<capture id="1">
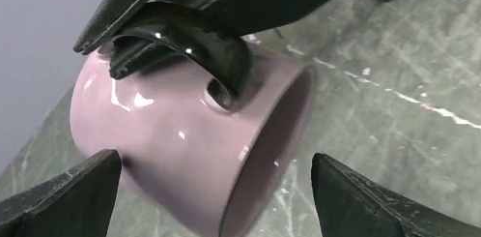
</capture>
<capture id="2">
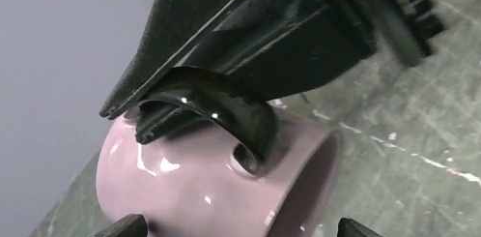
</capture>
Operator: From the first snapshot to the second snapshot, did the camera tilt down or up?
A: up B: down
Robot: A
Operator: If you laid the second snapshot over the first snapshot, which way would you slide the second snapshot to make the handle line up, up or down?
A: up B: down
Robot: A
